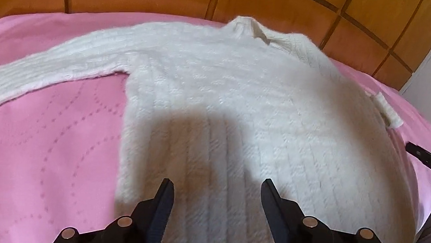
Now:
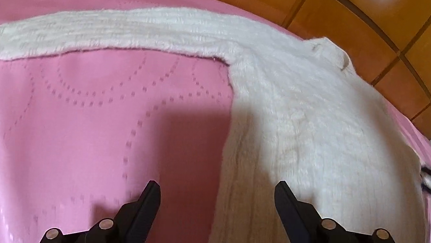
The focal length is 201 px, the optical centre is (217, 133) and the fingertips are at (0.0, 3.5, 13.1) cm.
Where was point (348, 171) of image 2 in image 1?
[270, 148]
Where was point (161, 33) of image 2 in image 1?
[69, 64]
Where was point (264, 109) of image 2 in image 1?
[154, 108]
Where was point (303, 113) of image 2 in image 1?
[202, 99]
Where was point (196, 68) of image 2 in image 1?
[98, 87]
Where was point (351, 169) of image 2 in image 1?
[274, 144]
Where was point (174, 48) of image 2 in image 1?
[77, 76]
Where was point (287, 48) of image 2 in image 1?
[200, 38]
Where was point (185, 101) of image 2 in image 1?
[86, 121]
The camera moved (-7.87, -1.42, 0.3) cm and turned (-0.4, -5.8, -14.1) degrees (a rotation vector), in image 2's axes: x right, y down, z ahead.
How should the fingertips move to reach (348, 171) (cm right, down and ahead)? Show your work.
Match in image 1: (270, 148)
Lens distortion: too large to triangulate
Estimated depth ≈ 18.3 cm
Right of the camera ≈ 14.4 cm
Down from the camera ≈ 4.2 cm
From the fingertips = (right, down, depth) - fingertips = (14.4, 4.2, 18.3) - (0.0, 3.5, 13.1) = (14.4, 0.7, 5.2) cm
Would closing now pinch that exact spot? no
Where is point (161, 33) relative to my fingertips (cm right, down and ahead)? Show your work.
Match in image 1: (69, 64)
Lens distortion: too large to triangulate
Estimated depth ≈ 21.1 cm
Right of the camera ≈ -6.6 cm
Down from the camera ≈ -11.8 cm
From the fingertips = (right, down, depth) - fingertips = (-6.6, -11.8, 21.1) - (0.0, 3.5, 13.1) = (-6.6, -15.3, 8.0) cm
Would closing now pinch that exact spot? no
